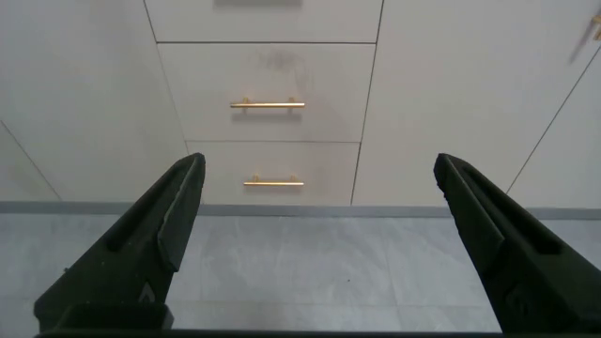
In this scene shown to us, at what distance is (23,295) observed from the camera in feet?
2.658

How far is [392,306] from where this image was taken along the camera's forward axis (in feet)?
2.470

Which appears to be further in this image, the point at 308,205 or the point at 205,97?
the point at 308,205

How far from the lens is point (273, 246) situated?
884mm

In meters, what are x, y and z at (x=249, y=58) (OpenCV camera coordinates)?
(-0.096, -0.213, 0.583)

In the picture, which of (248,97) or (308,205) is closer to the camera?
(248,97)

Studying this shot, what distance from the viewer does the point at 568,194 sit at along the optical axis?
2.897 ft

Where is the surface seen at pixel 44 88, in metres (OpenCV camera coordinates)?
(-0.532, -0.171, 0.631)

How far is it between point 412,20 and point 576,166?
0.637m

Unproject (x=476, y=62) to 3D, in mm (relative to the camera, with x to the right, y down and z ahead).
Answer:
(350, -214, 599)

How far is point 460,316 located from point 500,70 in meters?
0.563

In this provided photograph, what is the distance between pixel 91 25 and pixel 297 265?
702 mm

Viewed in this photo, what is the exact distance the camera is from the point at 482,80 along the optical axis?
62.7 centimetres

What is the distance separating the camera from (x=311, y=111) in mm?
667

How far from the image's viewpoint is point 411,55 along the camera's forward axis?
58.9cm

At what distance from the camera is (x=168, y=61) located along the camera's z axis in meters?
0.582

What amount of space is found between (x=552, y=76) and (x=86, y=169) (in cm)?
111.5

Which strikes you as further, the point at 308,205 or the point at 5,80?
the point at 308,205

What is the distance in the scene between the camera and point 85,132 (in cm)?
71.0

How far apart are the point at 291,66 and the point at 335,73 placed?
0.089 m

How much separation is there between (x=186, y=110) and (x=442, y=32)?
532 millimetres
